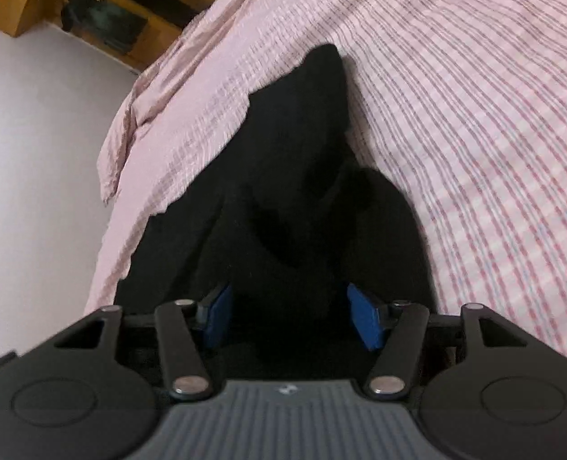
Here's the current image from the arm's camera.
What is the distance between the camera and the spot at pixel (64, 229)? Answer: Close to 177.9 cm.
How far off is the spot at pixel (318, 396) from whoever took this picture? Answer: Close to 5.5 cm.
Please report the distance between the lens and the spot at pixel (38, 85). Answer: Approximately 204.5 cm.
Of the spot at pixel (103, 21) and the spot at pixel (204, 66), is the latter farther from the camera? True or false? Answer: false
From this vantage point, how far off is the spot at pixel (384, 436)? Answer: The camera is 4.5 cm from the spot at pixel (384, 436).
